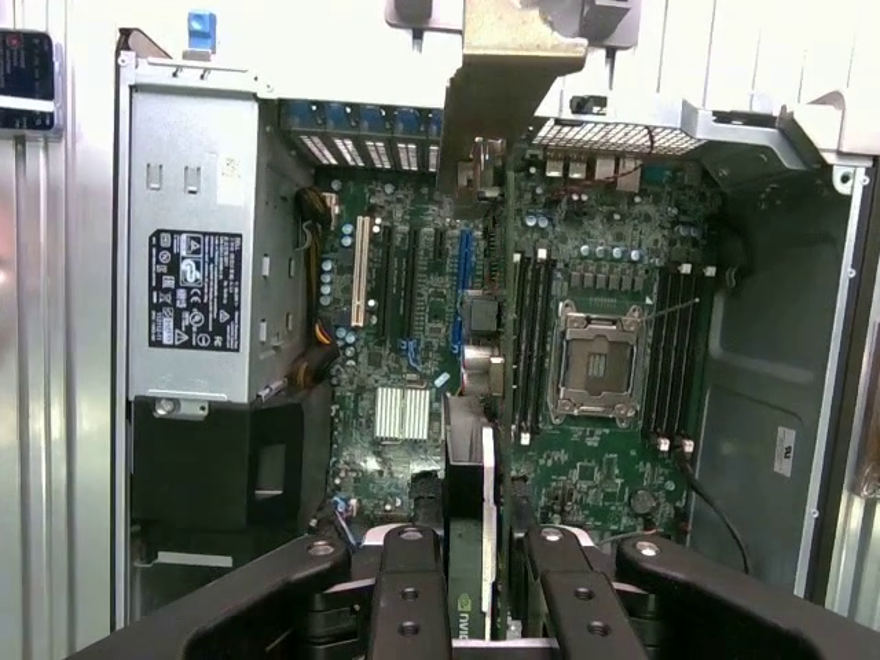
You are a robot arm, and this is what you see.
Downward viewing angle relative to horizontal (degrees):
86 degrees
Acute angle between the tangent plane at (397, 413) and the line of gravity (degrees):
87 degrees
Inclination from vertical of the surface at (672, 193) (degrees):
83 degrees
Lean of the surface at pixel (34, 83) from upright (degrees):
87 degrees
